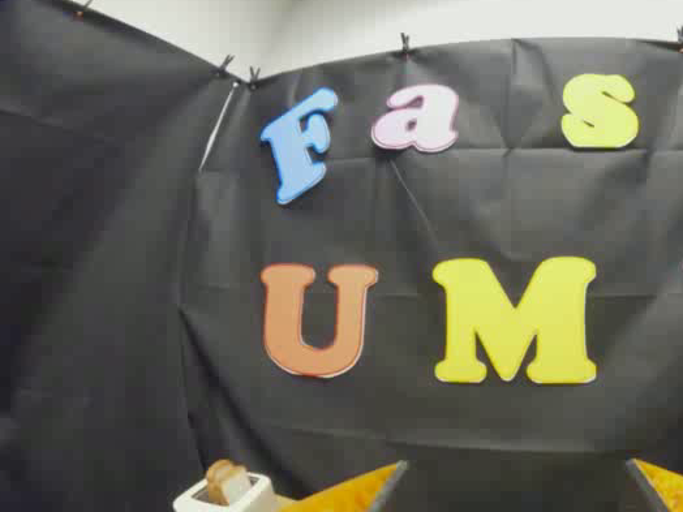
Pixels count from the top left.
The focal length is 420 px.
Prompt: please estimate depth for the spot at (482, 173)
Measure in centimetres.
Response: 90

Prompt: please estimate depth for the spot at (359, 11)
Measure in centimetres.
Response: 138

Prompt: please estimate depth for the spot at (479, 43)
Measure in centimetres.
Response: 103

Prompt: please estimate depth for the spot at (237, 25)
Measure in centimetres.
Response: 144

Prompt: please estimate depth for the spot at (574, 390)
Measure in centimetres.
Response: 69

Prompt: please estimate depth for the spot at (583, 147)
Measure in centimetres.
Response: 83

